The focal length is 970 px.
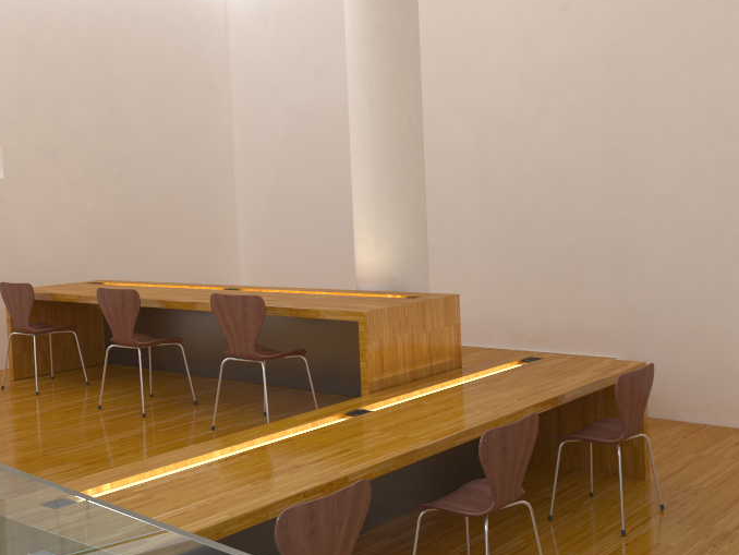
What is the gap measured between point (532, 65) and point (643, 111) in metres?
0.89

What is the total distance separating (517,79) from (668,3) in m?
1.17

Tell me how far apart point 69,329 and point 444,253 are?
2.74 meters

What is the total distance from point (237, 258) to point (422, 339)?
4211 millimetres

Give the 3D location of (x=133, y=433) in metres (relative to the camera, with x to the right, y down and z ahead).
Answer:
(-1.18, 0.78, 4.91)

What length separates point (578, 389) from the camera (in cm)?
443

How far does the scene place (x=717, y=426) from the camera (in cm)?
602

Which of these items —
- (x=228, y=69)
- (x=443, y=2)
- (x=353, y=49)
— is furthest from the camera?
(x=228, y=69)

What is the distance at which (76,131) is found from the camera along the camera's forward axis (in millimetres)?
7441

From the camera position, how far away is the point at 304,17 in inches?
314

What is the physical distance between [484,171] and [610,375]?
263 cm

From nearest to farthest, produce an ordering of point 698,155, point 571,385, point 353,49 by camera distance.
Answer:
point 571,385, point 353,49, point 698,155

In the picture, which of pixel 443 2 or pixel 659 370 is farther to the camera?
pixel 443 2

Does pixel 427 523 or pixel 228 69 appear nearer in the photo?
pixel 427 523

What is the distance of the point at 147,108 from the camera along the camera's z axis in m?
7.94

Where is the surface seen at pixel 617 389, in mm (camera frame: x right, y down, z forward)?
(1073, 484, 4205)

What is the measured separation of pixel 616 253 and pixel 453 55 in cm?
191

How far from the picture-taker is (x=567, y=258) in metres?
6.61

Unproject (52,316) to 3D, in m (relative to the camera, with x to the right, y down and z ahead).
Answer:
(-2.20, 0.27, 6.76)

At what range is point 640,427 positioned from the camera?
4441 millimetres

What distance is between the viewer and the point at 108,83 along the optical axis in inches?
301

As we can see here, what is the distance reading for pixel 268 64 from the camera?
828cm

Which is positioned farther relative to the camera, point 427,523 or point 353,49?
point 353,49
